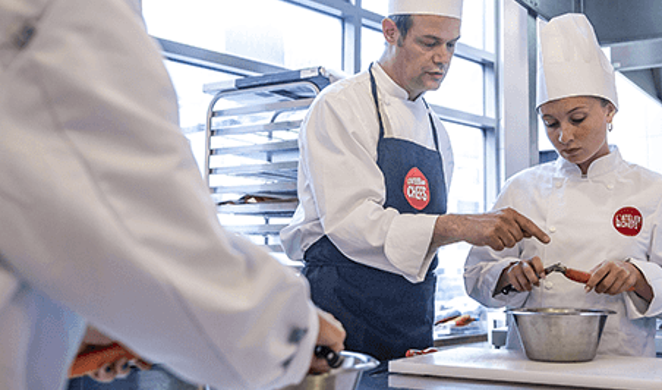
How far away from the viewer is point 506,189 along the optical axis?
2.42m

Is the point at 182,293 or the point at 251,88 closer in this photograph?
the point at 182,293

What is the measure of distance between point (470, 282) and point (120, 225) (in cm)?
161

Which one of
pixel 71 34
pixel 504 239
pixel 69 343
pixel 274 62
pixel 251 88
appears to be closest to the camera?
pixel 71 34

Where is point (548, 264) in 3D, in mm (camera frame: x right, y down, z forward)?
(611, 197, 2170)

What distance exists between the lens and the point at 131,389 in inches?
109

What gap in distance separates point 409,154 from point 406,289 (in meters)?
0.38

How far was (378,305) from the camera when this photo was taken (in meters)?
2.08

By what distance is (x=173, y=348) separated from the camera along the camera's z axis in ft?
2.40

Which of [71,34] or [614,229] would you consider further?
[614,229]

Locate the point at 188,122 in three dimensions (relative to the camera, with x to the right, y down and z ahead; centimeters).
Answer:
(-68, -36, 390)

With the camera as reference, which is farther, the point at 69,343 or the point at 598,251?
the point at 598,251

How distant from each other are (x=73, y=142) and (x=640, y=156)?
4.21 meters

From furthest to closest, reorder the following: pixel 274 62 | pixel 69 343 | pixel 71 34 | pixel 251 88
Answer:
pixel 274 62
pixel 251 88
pixel 69 343
pixel 71 34

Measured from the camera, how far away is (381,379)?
167cm

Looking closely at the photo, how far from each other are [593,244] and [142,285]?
5.53ft

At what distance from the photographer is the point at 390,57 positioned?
2315 mm

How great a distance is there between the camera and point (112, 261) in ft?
2.24

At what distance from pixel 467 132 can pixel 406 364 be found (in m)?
4.45

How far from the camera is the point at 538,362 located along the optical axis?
1699mm

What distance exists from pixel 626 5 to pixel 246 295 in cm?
245

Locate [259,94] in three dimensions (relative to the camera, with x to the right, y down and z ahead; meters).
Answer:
(-0.32, -0.46, 3.60)

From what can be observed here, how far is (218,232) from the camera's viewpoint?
0.74 meters
